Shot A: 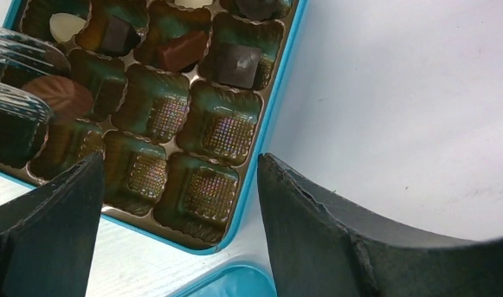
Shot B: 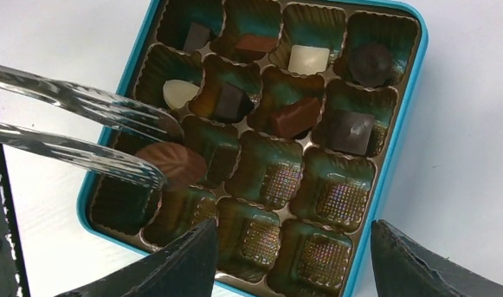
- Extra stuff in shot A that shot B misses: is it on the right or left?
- right
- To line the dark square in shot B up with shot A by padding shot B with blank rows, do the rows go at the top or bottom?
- bottom
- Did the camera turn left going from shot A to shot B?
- yes
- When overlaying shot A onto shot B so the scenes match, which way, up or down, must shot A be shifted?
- down
